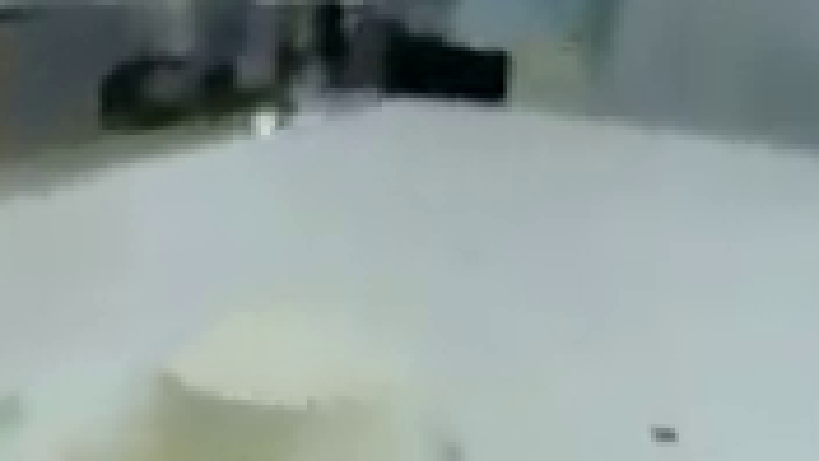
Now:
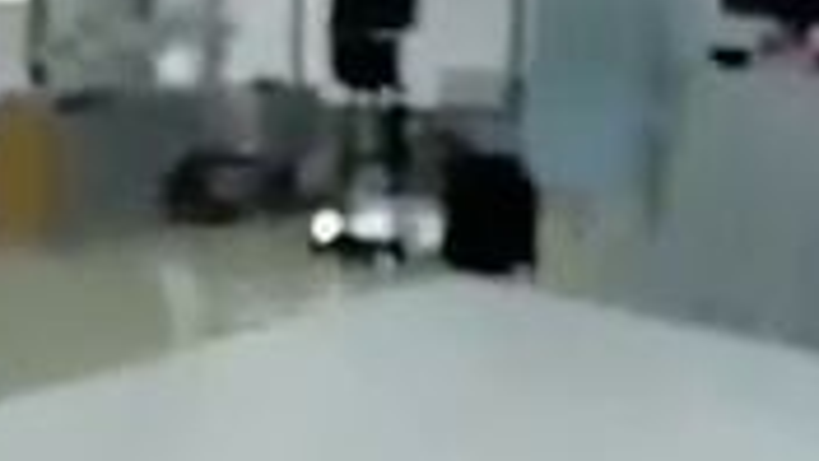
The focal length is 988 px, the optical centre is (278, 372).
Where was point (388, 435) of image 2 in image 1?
[338, 217]
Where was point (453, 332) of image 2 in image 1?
[396, 146]
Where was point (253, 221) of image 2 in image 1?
[192, 121]
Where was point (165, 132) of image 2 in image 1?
[98, 39]
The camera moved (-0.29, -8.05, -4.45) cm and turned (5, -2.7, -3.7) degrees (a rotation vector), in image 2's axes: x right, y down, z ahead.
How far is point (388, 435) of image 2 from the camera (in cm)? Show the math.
Same point in image 1: (338, 217)
Lens distortion: small
Without the rotation = (338, 217) rotated by (-5, 2.7, 3.7) degrees = (391, 310)
Disparity in y = 310 − 435 = -125 px
Pixels from centre = 310 − 372 = -62 px
Depth = (focal length × move down − pixels from centre × move ahead) / disparity = (988 × (-8.05) − (-62) × (-4.45)) / (-125) = (-7953.4 − 275.9) / (-125) = -8229.3 / (-125) = 65.8 cm
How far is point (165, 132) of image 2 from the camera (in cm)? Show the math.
Same point in image 1: (98, 39)
Lens distortion: too large to triangulate
Depth ≈ 493.5 cm
